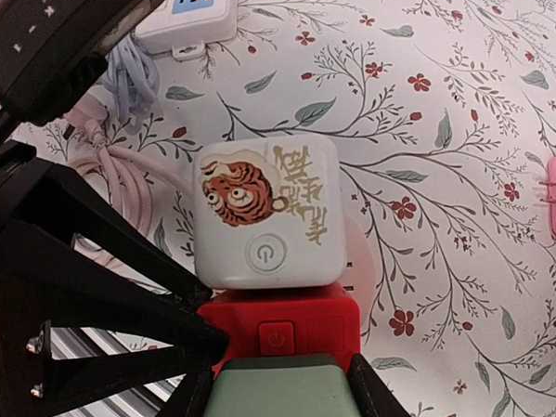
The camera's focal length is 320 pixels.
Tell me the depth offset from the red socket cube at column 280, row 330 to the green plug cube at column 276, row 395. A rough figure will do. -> Roughly -30 mm.
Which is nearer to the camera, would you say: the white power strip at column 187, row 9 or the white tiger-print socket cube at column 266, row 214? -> It's the white tiger-print socket cube.
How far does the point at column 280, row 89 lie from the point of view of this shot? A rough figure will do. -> Looks like 215 mm.
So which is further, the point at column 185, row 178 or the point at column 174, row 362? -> Probably the point at column 185, row 178.
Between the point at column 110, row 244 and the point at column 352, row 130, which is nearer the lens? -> The nearer one is the point at column 110, row 244.
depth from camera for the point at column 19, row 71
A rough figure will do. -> The point at column 19, row 71 sits about 46 mm away.
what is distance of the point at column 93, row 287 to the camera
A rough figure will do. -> The point at column 93, row 287 sits about 67 mm away.
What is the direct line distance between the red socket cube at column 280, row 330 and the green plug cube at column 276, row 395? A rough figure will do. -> That's roughly 30 mm.
